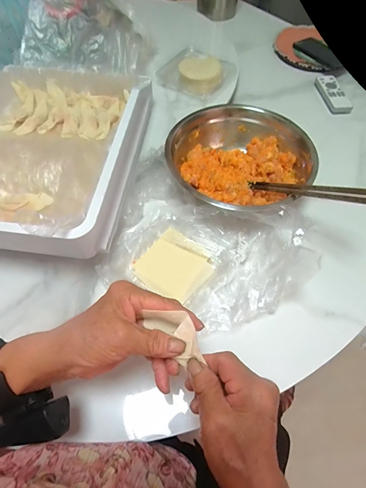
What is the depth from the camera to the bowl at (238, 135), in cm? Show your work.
Opposite edges: (165, 158), (318, 158)
Real size across the line of sight ≈ 25.1 cm
Size in pixels = 318 - 165 = 153 px
Focal length ≈ 300 px
Depth = focal length * real size / size in pixels = 300 * 25.1 / 153 = 49.2 cm
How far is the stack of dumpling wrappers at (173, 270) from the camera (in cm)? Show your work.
Opposite edges: (193, 241), (147, 289)
Real size across the line of sight ≈ 9.5 cm
Size in pixels = sqrt((193 - 147)^2 + (289 - 241)^2) = 66 px
Depth = focal length * real size / size in pixels = 300 * 9.5 / 66 = 43.2 cm
